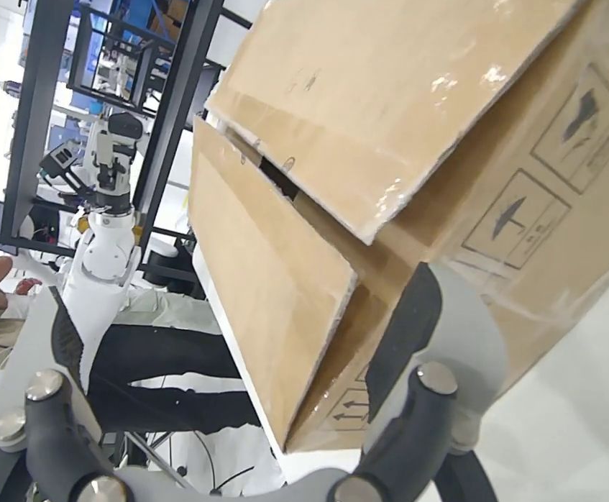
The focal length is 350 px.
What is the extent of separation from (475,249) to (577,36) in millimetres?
77

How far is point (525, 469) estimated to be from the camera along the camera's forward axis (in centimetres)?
24.3

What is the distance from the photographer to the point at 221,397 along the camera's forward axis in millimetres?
1113

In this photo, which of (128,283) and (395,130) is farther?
(128,283)

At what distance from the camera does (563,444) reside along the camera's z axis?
0.759 ft

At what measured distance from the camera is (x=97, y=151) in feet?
1.677

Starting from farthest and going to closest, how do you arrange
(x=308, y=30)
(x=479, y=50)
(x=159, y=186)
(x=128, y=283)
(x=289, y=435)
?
(x=159, y=186) > (x=128, y=283) > (x=308, y=30) > (x=289, y=435) > (x=479, y=50)

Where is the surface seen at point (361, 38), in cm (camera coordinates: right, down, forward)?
(3.0, -10.8, 18.2)

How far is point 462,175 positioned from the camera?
134 mm

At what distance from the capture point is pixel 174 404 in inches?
38.48

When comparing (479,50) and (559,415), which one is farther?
(559,415)

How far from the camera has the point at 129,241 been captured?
1.957 feet

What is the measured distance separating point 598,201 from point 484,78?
9.1 centimetres

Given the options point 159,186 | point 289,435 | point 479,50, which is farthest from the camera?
point 159,186

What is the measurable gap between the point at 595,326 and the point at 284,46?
0.914 feet

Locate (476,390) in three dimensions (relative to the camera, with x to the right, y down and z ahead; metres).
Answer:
(0.037, 0.031, 0.080)

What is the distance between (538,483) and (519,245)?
0.180 metres

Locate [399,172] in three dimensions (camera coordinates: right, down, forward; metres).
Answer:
(0.034, -0.027, 0.130)

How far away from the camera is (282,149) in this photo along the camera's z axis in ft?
0.662

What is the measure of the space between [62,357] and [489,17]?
0.565 feet

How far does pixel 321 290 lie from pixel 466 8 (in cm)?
12.2

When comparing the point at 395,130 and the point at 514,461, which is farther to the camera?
the point at 514,461

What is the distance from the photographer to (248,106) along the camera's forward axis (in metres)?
0.269
